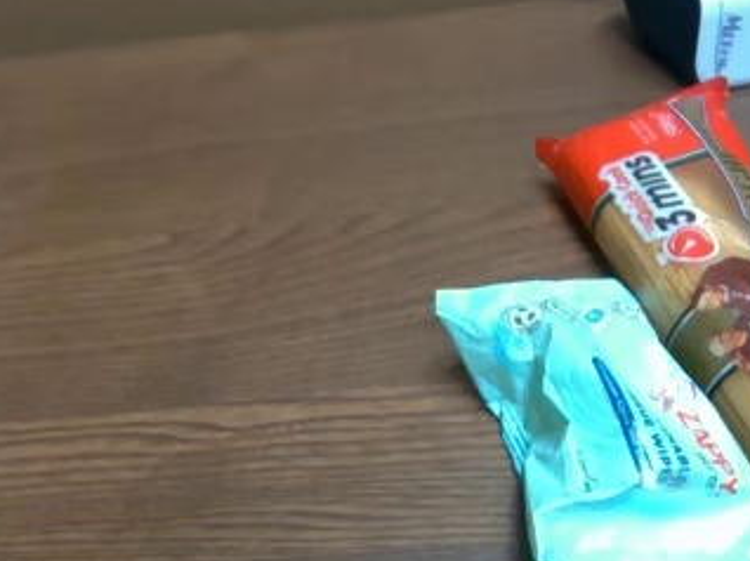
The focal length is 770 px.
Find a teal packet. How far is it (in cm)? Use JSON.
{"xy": [649, 505], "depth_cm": 23.4}
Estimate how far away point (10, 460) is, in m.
0.30
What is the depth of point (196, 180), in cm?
43.6
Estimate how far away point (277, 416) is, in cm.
30.5
